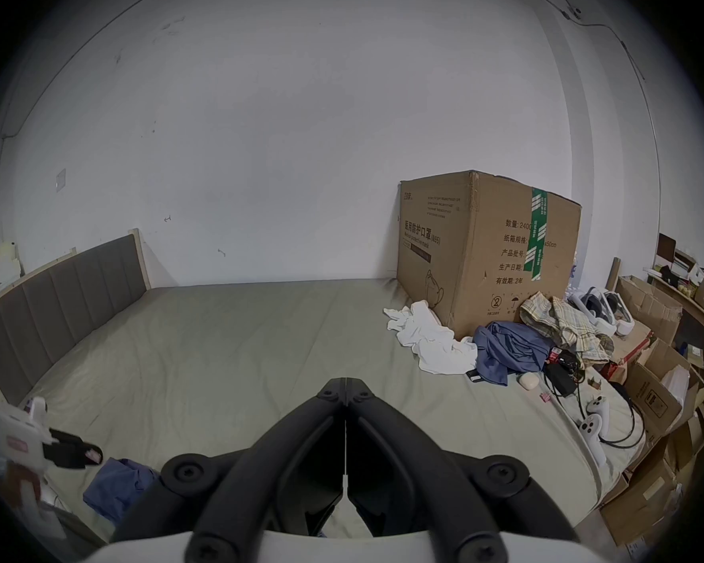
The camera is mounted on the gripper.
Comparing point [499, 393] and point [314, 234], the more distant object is point [314, 234].
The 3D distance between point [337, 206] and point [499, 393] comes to 982 mm.
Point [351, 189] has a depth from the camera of 1028 mm.
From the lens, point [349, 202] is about 1049 mm away.
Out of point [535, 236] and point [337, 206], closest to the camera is point [535, 236].
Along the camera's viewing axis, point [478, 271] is 550 mm out.
